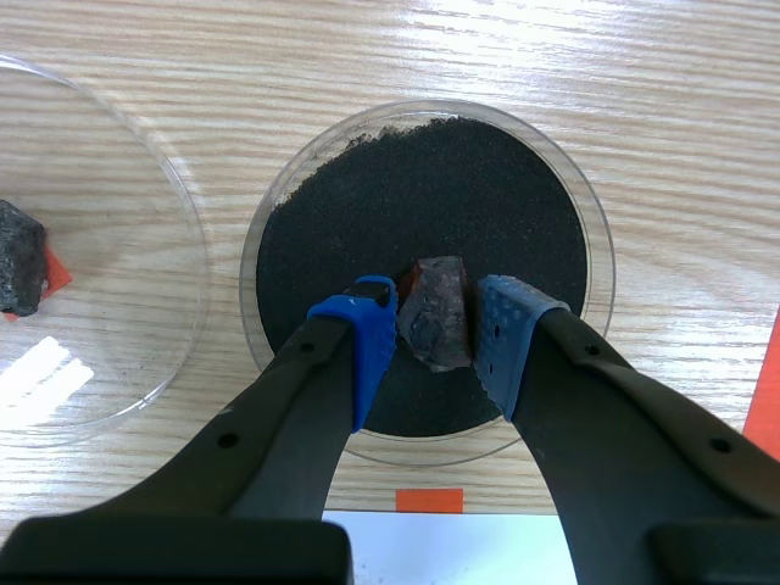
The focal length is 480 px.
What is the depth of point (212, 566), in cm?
4.7
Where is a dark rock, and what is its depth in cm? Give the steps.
Pixel: (22, 258)
Edge pixels: (23, 213), (23, 316)
Size in the image = 316 - 213 = 103 px
Actual size ~ 2.4 cm
Distance from the camera = focal length * actual size / size in the image = 480 * 2.4 / 103 = 11.2 cm
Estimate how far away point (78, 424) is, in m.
0.131
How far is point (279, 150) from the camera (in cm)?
11.7
